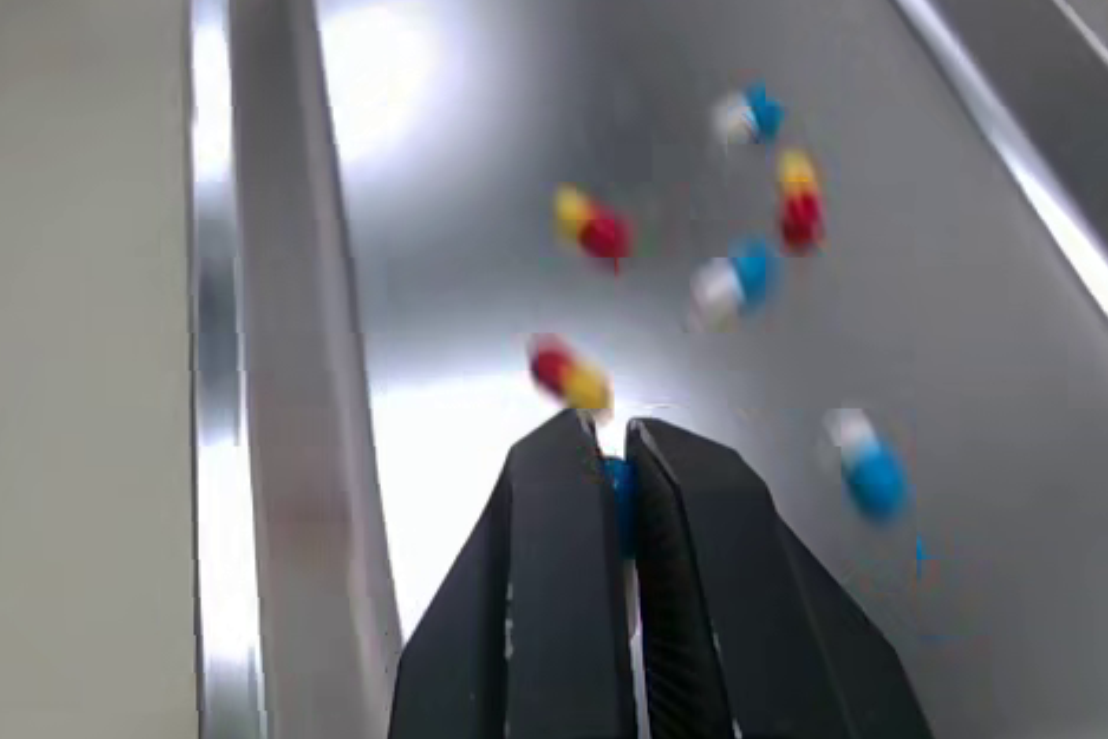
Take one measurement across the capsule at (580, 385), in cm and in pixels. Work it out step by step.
True span ≈ 2.1 cm
Edge pixels: (530, 349), (610, 407)
Apparent span = √((610 − 530)² + (407 − 349)²) = 99 px
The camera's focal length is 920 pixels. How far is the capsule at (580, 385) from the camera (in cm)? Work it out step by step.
Depth = focal length × true span / apparent span = 920 × 2.1 / 99 = 19.5 cm
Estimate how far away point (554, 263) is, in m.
0.207
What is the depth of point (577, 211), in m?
0.212
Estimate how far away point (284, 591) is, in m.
0.152
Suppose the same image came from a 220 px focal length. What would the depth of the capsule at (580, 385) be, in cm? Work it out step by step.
Depth = focal length × true span / apparent span = 220 × 2.1 / 99 = 4.7 cm
